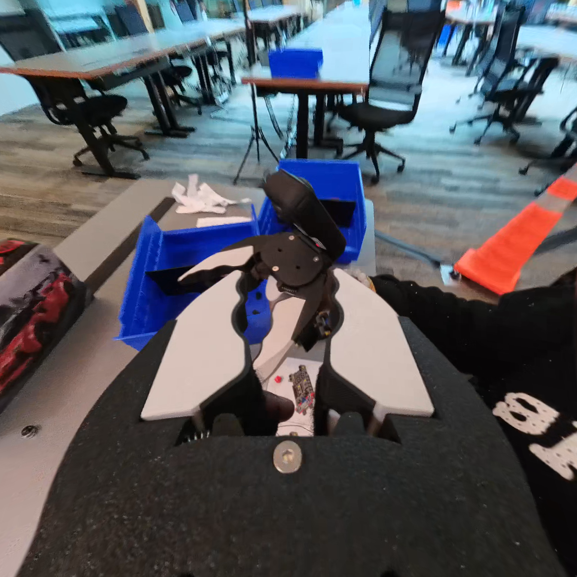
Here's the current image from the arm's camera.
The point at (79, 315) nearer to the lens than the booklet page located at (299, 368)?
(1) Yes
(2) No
2
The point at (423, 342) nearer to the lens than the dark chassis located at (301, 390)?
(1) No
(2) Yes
2
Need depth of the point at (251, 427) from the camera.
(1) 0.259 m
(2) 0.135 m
1
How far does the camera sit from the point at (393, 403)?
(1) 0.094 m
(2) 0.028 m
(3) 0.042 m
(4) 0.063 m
4
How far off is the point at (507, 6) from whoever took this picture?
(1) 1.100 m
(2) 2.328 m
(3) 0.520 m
2
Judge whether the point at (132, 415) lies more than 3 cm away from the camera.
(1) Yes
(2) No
1
